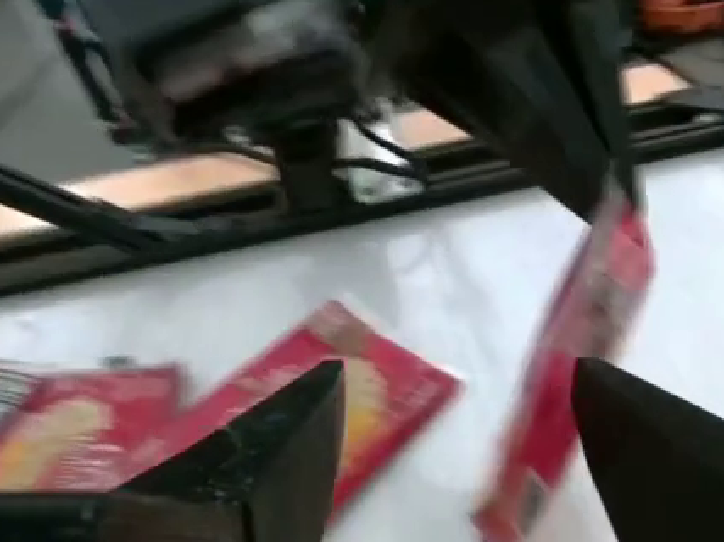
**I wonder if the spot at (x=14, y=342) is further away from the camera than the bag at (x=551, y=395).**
yep

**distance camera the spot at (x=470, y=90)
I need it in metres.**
0.146 metres

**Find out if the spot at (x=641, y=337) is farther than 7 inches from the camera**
yep

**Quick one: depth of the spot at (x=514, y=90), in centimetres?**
14.0 centimetres

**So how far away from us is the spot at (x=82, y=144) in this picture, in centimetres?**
261.3 centimetres

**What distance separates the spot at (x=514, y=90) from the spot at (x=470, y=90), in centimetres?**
1.2 centimetres

